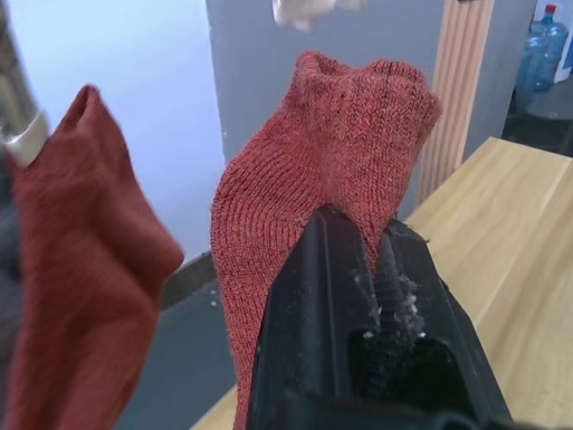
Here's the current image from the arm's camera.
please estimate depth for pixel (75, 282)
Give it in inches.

I'd estimate 5.8 in.

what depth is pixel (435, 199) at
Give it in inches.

It's about 16.8 in away.

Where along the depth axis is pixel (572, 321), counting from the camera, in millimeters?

275 mm, roughly.

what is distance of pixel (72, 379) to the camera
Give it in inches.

5.8 in or so.

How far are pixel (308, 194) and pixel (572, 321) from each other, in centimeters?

Approximately 26.0 cm.

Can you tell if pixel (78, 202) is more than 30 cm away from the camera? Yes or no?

no

